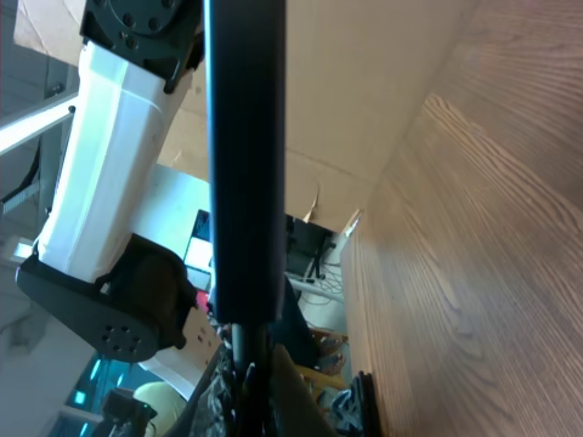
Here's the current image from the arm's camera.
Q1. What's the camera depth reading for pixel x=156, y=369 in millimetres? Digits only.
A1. 342

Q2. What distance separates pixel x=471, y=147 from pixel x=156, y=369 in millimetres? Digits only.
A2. 486

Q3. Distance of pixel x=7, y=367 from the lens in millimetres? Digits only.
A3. 3131

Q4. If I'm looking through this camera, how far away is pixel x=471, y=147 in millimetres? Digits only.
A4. 559

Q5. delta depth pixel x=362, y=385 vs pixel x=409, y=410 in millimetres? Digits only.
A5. 97

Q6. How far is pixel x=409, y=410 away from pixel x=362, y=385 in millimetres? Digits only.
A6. 104

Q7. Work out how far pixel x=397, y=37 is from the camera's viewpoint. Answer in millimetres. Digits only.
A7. 731

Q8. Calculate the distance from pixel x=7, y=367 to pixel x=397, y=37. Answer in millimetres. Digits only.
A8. 3869

